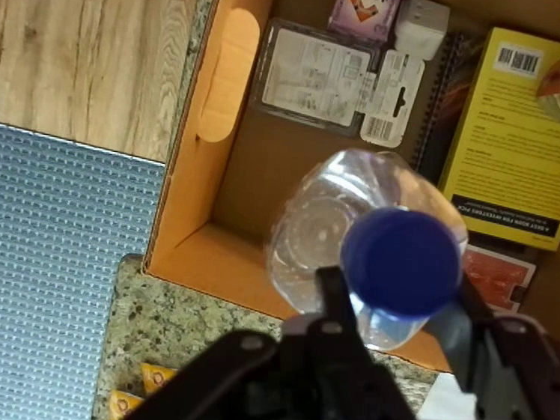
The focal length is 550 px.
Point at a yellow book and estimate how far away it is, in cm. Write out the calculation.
Position in the image: (519, 155)
Edge pixels: (492, 235), (557, 42)
Size in pixels = sqrt((557 - 492)**2 + (235 - 42)**2) = 204 px
Actual size ~ 20.9 cm
Distance = focal length * actual size / size in pixels = 550 * 20.9 / 204 = 56.3 cm
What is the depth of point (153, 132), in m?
1.517
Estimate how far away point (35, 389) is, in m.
1.707
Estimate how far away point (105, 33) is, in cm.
145.9
